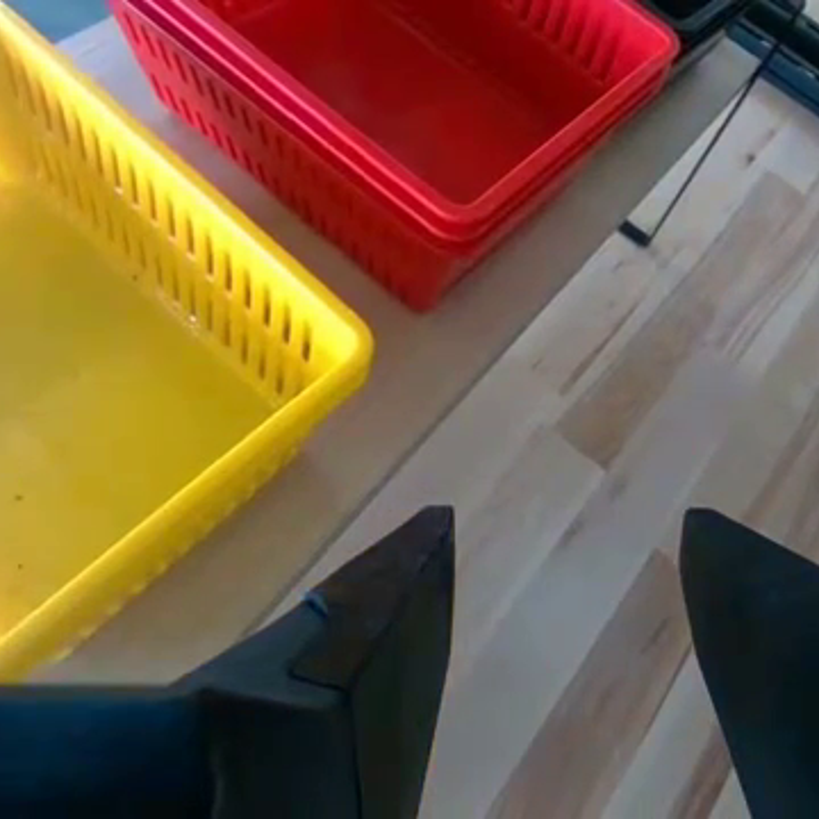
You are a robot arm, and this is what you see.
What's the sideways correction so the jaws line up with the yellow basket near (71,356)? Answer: 14.0 centimetres left
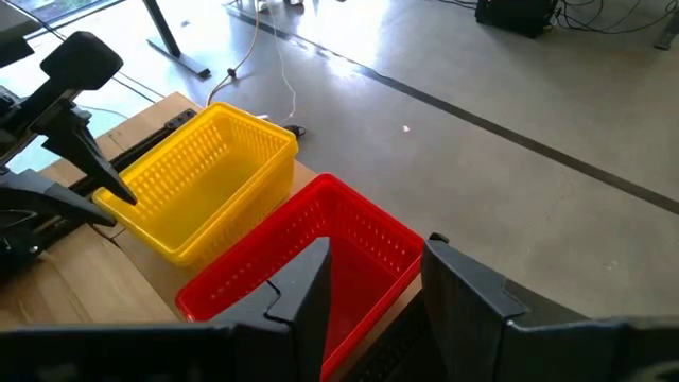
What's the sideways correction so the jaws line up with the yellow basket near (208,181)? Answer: 17.4 centimetres left
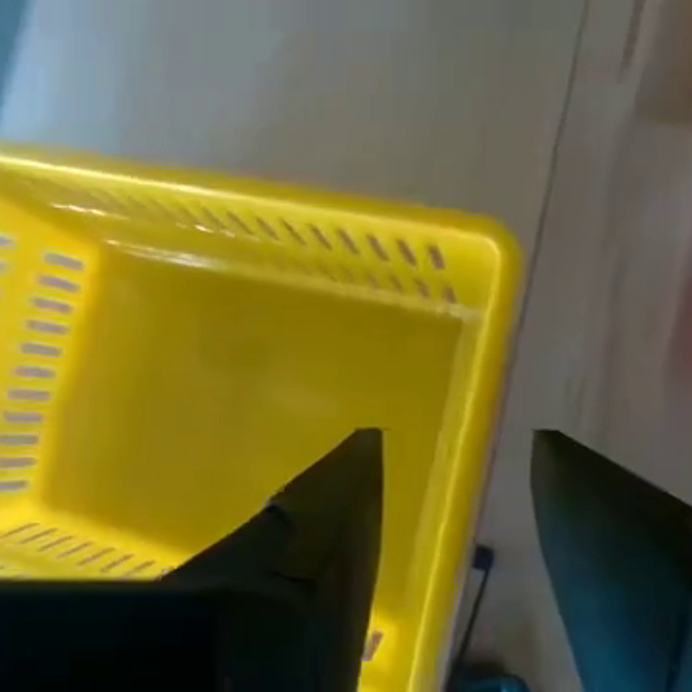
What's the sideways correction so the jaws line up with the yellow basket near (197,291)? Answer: 8.0 centimetres left
